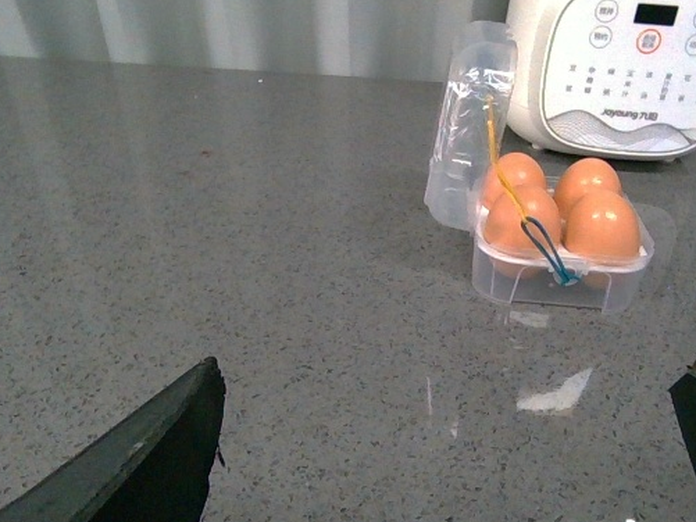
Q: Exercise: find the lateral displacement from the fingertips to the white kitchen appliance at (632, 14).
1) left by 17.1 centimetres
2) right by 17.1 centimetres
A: 2
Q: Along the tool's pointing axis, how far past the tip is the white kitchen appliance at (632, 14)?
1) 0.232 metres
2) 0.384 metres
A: 2
